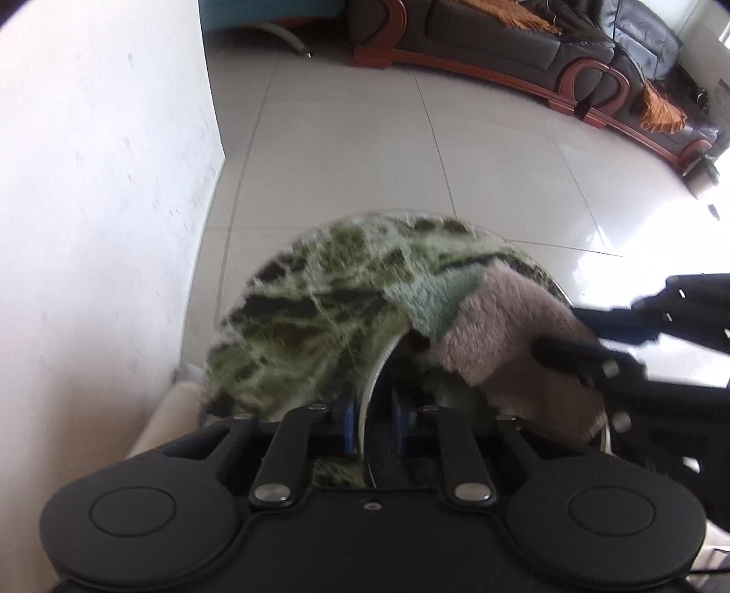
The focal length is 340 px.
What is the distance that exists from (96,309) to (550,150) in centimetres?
150.0

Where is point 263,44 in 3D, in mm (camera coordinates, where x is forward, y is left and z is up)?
(1201, 536, 1303)

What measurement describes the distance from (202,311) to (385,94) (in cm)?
102.0

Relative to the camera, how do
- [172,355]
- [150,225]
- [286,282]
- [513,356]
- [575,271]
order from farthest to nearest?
[575,271]
[172,355]
[150,225]
[286,282]
[513,356]

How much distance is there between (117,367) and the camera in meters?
0.384

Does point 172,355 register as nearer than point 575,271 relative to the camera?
Yes

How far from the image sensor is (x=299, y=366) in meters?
0.188

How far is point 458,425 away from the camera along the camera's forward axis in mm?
86

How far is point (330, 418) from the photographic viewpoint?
103 mm

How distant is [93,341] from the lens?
0.326 m

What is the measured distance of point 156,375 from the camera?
1.711 feet

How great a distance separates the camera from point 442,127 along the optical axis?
3.478 ft

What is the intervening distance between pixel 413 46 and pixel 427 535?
154.2cm

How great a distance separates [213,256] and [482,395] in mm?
761

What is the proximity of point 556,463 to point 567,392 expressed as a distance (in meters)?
0.097

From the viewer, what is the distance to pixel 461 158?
1.005m

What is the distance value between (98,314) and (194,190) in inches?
17.16

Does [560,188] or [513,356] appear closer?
[513,356]

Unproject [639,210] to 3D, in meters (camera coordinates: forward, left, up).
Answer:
(1.115, -1.183, 0.453)

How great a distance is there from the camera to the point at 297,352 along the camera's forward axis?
0.191 m

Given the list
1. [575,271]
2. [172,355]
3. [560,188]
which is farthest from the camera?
[560,188]

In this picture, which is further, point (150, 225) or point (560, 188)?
point (560, 188)

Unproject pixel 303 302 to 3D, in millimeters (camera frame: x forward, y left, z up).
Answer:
(204, 43, 6)
